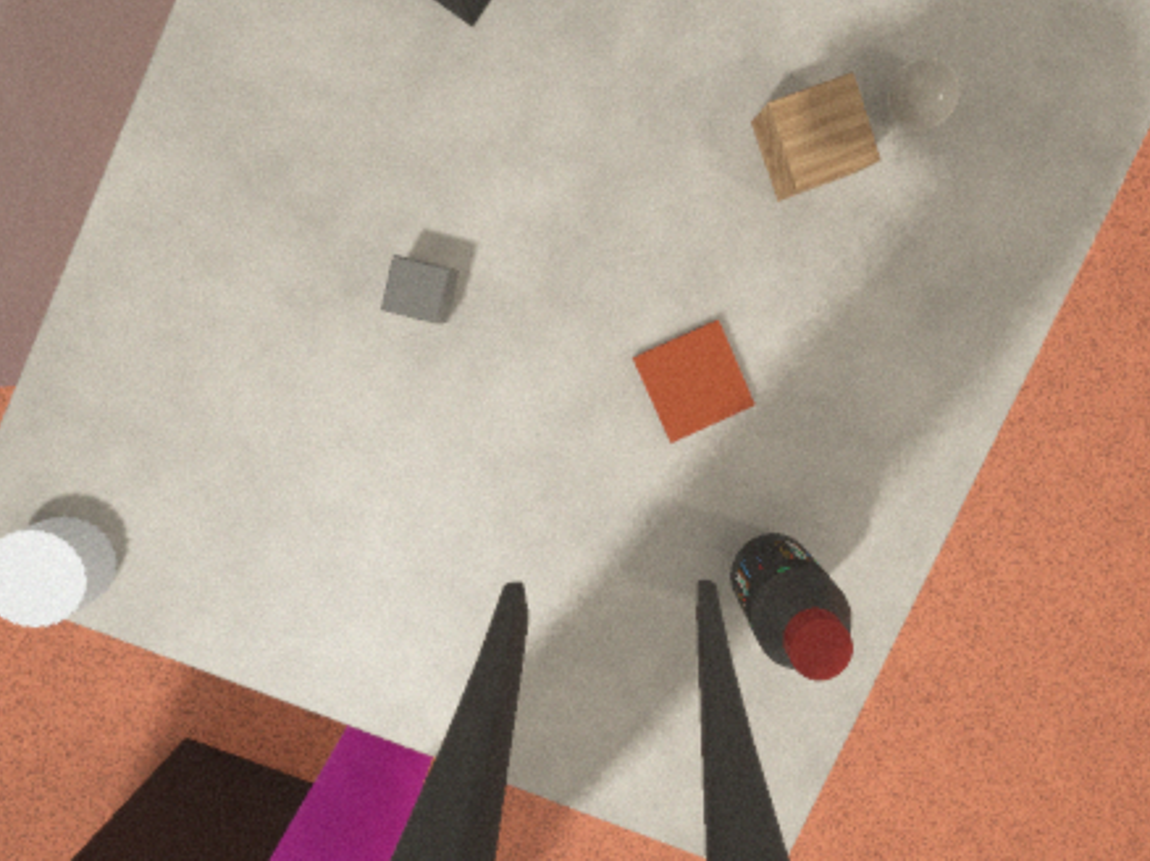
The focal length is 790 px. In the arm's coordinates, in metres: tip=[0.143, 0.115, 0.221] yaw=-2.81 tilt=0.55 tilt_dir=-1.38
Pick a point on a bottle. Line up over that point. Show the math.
Bottle: pixel (794, 607)
Where the gripper would land: (599, 397)
Error right in the image ≈ 0.091 m
Error up in the image ≈ -0.093 m
Image right, in the arm's axes = (cos(yaw), sin(yaw)) = (cos(-2.81), sin(-2.81)) = (-0.946, -0.326)
Image up, in the arm's axes = (-sin(yaw), cos(yaw)) = (0.326, -0.946)
Move = error right · image right + error up · image up = 0.091 · (-0.946, -0.326) + (-0.093) · (0.326, -0.946) = (-0.116, 0.058) m
Target = tip + move = (0.143, 0.115) + (-0.116, 0.058) = (0.027, 0.173) m
Length of the move = √((-0.116)² + 0.058²) = 0.130 m
Lined up before the move (within 0.02 m)? 0.130 ≥ 0.02, so no
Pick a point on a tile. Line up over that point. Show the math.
Tile: pixel (694, 381)
Where the gripper would land: (599, 397)
Error right in the image ≈ 0.053 m
Error up in the image ≈ 0.009 m
Image right, in the arm's axes = (cos(yaw), sin(yaw)) = (cos(-2.81), sin(-2.81)) = (-0.946, -0.326)
Image up, in the arm's axes = (-sin(yaw), cos(yaw)) = (0.326, -0.946)
Move = error right · image right + error up · image up = 0.053 · (-0.946, -0.326) + 0.009 · (0.326, -0.946) = (-0.047, -0.026) m
Target = tip + move = (0.143, 0.115) + (-0.047, -0.026) = (0.096, 0.089) m
Length of the move = √((-0.047)² + (-0.026)²) = 0.054 m
Lined up before the move (within 0.02 m)? 0.054 ≥ 0.02, so no
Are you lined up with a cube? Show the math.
Cube: pixel (418, 290)
Where the gripper would land: (599, 397)
Error right in the image ≈ -0.090 m
Error up in the image ≈ 0.060 m
Image right, in the arm's axes = (cos(yaw), sin(yaw)) = (cos(-2.81), sin(-2.81)) = (-0.946, -0.326)
Image up, in the arm's axes = (-sin(yaw), cos(yaw)) = (0.326, -0.946)
Move = error right · image right + error up · image up = -0.090 · (-0.946, -0.326) + 0.060 · (0.326, -0.946) = (0.105, -0.027) m
Target = tip + move = (0.143, 0.115) + (0.105, -0.027) = (0.248, 0.088) m
Length of the move = √(0.105² + (-0.027)²) = 0.108 m
Lined up (within 0.02 m)? 0.108 ≥ 0.02, so no
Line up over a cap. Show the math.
Cap: pixel (48, 570)
Where the gripper would land: (599, 397)
Error right in the image ≈ -0.281 m
Error up in the image ≈ -0.081 m
Image right, in the arm's axes = (cos(yaw), sin(yaw)) = (cos(-2.81), sin(-2.81)) = (-0.946, -0.326)
Image up, in the arm's axes = (-sin(yaw), cos(yaw)) = (0.326, -0.946)
Move = error right · image right + error up · image up = -0.281 · (-0.946, -0.326) + (-0.081) · (0.326, -0.946) = (0.239, 0.168) m
Target = tip + move = (0.143, 0.115) + (0.239, 0.168) = (0.382, 0.283) m
Length of the move = √(0.239² + 0.168²) = 0.292 m
Lined up before the move (within 0.02 m)? 0.292 ≥ 0.02, so no
